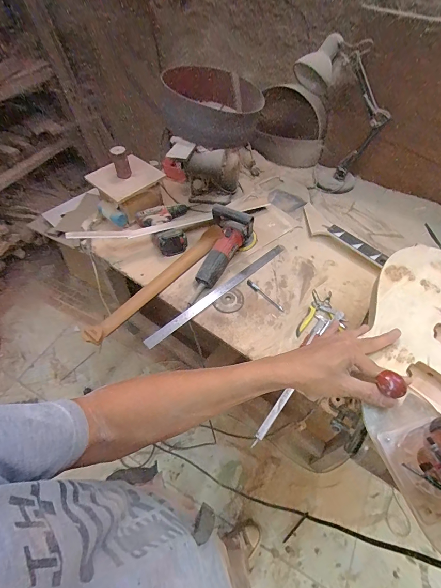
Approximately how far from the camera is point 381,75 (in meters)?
0.886

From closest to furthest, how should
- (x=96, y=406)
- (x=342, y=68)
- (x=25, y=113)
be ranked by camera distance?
1. (x=96, y=406)
2. (x=342, y=68)
3. (x=25, y=113)

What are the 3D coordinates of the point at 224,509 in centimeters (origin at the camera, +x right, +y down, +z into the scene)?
(1.5, 81.9, 115.0)

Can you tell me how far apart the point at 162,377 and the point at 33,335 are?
5.179ft

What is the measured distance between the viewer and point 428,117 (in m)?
0.940

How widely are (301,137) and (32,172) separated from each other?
148.7 centimetres

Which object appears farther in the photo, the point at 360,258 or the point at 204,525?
the point at 360,258

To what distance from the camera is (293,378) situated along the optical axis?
1.168ft

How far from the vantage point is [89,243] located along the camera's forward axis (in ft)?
3.337

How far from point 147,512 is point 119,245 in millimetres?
815

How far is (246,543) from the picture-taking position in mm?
1051

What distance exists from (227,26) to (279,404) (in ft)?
4.292

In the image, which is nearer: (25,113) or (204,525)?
(204,525)

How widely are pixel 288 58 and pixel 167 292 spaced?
3.624 ft

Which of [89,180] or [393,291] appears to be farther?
[89,180]

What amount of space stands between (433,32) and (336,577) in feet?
5.506

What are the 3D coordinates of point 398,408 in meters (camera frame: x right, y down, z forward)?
(0.217, 0.140, 0.369)

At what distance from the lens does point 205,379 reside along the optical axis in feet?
1.193

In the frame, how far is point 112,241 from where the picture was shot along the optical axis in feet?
3.334

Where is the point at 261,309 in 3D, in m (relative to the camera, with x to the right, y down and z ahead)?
(0.113, 0.043, 0.833)

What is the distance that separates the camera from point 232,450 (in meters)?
1.252

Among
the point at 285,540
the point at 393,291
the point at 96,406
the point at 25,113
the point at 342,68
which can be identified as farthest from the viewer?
the point at 25,113

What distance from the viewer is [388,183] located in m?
1.139
